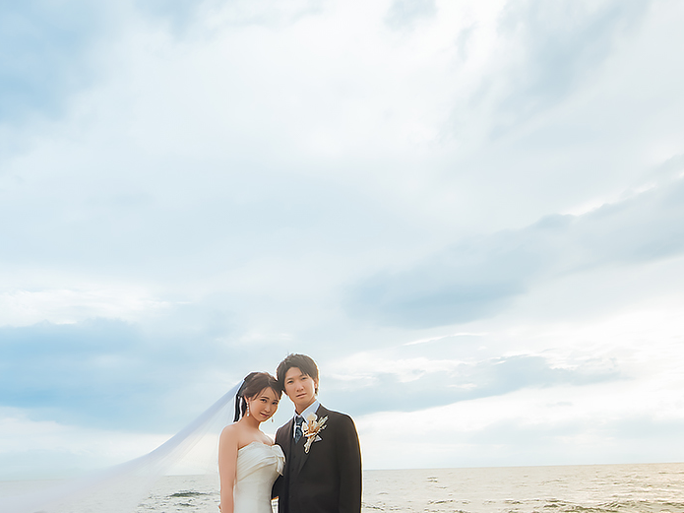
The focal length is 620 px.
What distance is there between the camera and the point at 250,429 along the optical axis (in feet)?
13.6

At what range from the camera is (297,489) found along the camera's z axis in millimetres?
3913

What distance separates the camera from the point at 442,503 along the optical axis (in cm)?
2819

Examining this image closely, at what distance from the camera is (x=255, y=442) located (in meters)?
4.08

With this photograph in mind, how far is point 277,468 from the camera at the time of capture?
4.10 metres

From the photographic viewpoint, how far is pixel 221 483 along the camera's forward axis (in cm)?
384

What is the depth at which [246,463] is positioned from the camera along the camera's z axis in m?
3.96

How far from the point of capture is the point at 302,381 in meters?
4.02
